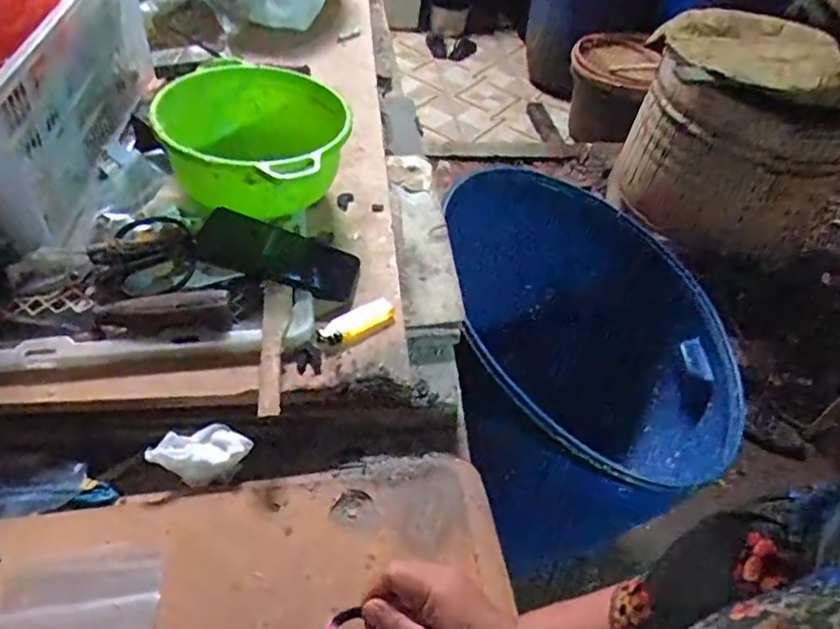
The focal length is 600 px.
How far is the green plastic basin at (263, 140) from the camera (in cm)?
67.9
